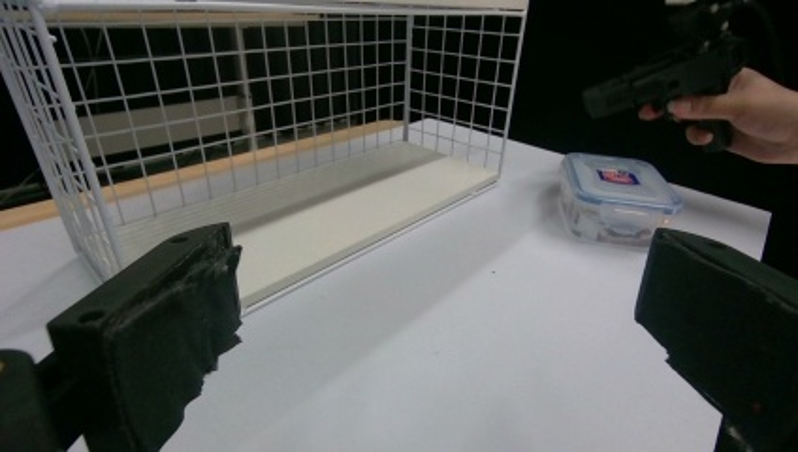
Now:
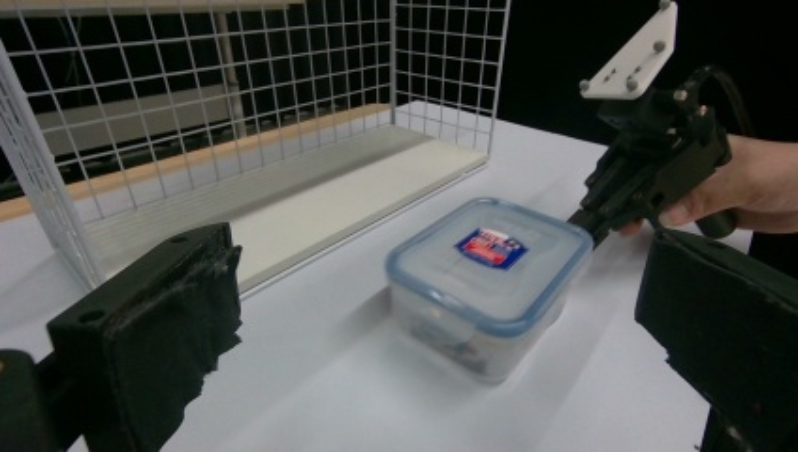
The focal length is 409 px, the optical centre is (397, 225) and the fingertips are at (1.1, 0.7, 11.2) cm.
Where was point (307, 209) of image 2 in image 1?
[322, 222]
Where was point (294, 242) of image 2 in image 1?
[309, 253]
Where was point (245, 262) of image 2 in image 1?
[261, 272]
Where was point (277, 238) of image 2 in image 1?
[292, 249]
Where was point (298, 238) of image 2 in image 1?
[313, 249]
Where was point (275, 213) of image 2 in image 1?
[291, 225]
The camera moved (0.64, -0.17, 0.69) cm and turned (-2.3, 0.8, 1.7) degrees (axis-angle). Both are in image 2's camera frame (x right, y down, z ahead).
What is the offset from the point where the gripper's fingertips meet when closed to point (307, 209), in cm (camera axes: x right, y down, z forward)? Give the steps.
In image 1: (322, 222)
Lens distortion: small
Without the rotation = (322, 222) rotated by (2.3, -0.8, -1.7) degrees = (316, 208)
Shift in x = 316 - 307 = 9 px, too small to triangulate
Depth by eye ≈ 36.1 cm
Right of the camera = (x - centre x) * depth / focal length = (307 - 397) * 36.1 / 409 = -7.9 cm
Down from the camera = (y - centre y) * depth / focal length = (209 - 225) * 36.1 / 409 = -1.4 cm
From the fingertips = (right, down, depth) - fingertips = (-7.9, -1.4, 36.1) - (1.1, 0.7, 11.2) = (-9.0, -2.1, 24.9) cm
Between the fingers? no
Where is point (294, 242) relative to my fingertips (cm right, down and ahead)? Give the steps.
In image 1: (309, 253)
Lens distortion: small
Without the rotation = (309, 253) rotated by (2.3, -0.8, -1.7) degrees = (304, 239)
Shift in x = 304 - 294 = 10 px
Pixels from centre = 304 - 397 = -93 px
Depth = (focal length * move right - pixels from centre * move ahead) / shift = (409 * 0.64 - (-93) * 0.69) / 10 = (261.76 - (-64.17)) / 10 = 325.93 / 10 = 32.6 cm
Right of the camera = (x - centre x) * depth / focal length = (294 - 397) * 32.6 / 409 = -8.2 cm
Down from the camera = (y - centre y) * depth / focal length = (242 - 225) * 32.6 / 409 = 1.4 cm
From the fingertips = (right, down, depth) - fingertips = (-8.2, 1.4, 32.6) - (1.1, 0.7, 11.2) = (-9.3, 0.7, 21.4) cm
Between the fingers? no
